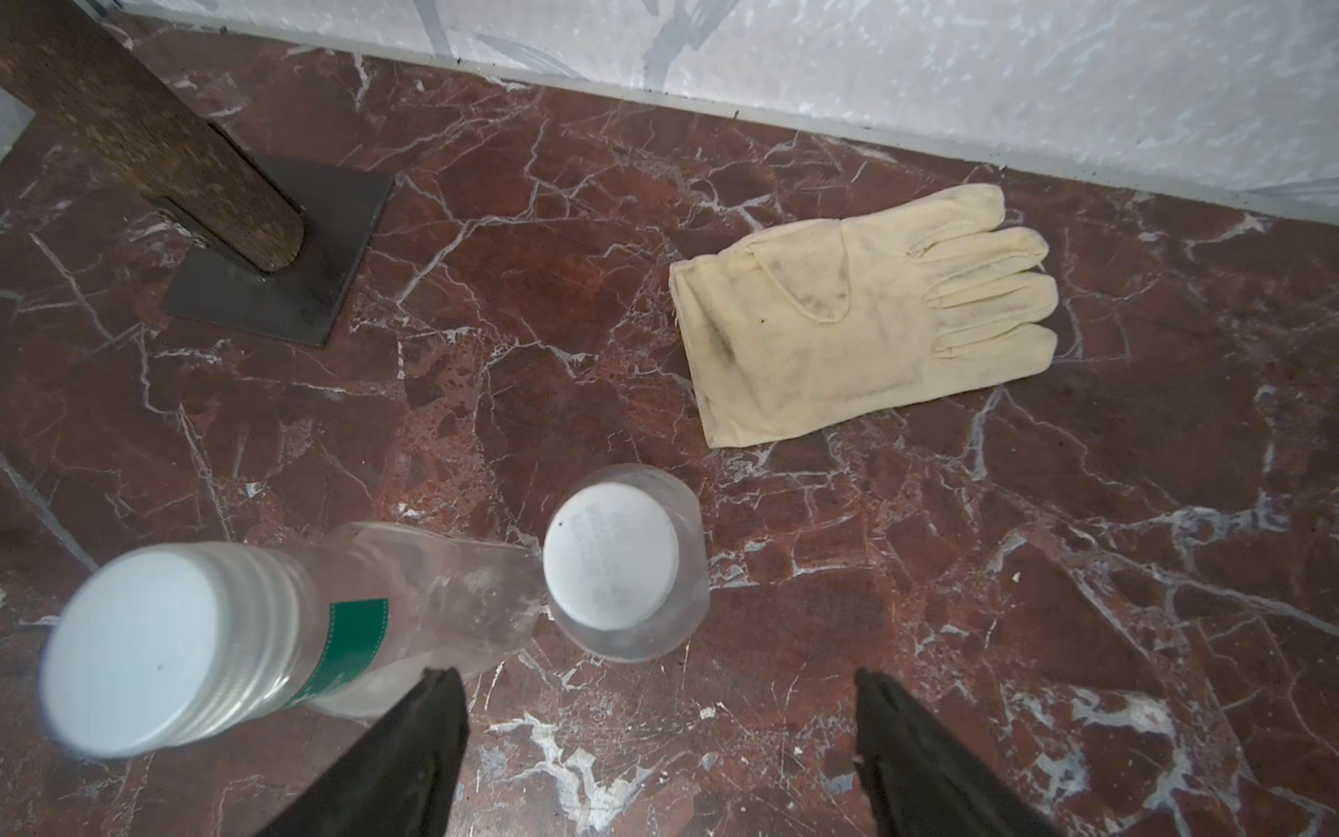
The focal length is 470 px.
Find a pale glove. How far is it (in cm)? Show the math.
Position in the image: (886, 309)
Endpoints: (687, 356), (1025, 272)
Span in pixels = sqrt((1025 - 687)^2 + (356 - 272)^2) = 348 px
Physical span ≈ 23.3 cm
Depth = focal length * physical span / span in pixels = 470 * 23.3 / 348 = 31.5 cm
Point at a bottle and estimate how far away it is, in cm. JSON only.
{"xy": [202, 635], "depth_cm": 9.9}
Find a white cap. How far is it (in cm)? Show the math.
Position in the image: (611, 545)
Endpoints: (543, 556), (678, 556)
Span in pixels = 678 - 543 = 135 px
Physical span ≈ 3.9 cm
Depth = focal length * physical span / span in pixels = 470 * 3.9 / 135 = 13.6 cm
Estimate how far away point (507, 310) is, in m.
0.347
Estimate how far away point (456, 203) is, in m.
0.375
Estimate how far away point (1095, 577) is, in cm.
27.6
